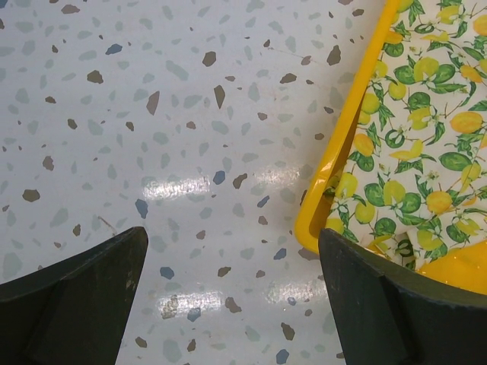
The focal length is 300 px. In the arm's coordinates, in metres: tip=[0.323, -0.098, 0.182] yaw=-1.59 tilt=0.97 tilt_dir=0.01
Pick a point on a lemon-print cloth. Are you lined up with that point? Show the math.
Lemon-print cloth: pixel (409, 201)
Where the gripper would land if lowered straight down: (243, 228)
Error right in the picture ~ 0.156 m
Error up in the picture ~ 0.026 m
Picture right, in the arm's axes = (cos(yaw), sin(yaw)) = (cos(-1.59), sin(-1.59)) = (-0.019, -1.000)
Picture up, in the arm's axes = (-sin(yaw), cos(yaw)) = (1.000, -0.019)
Move = error right * picture right + error up * picture up = 0.156 * (-0.019, -1.000) + 0.026 * (1.000, -0.019) = (0.023, -0.156) m
Goal = tip + move = (0.323, -0.098) + (0.023, -0.156) = (0.346, -0.254) m
Length of the move = sqrt(0.023**2 + (-0.156)**2) = 0.158 m
Lined up (within 0.02 m)? 0.158 >= 0.02, so no
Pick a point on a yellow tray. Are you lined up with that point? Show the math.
Yellow tray: pixel (315, 207)
Where the gripper would land if lowered straight down: (243, 228)
Error right in the picture ~ 0.063 m
Error up in the picture ~ 0.019 m
Picture right, in the arm's axes = (cos(yaw), sin(yaw)) = (cos(-1.59), sin(-1.59)) = (-0.019, -1.000)
Picture up, in the arm's axes = (-sin(yaw), cos(yaw)) = (1.000, -0.019)
Move = error right * picture right + error up * picture up = 0.063 * (-0.019, -1.000) + 0.019 * (1.000, -0.019) = (0.018, -0.063) m
Goal = tip + move = (0.323, -0.098) + (0.018, -0.063) = (0.341, -0.161) m
Length of the move = sqrt(0.018**2 + (-0.063)**2) = 0.066 m
Lined up (within 0.02 m)? 0.066 >= 0.02, so no
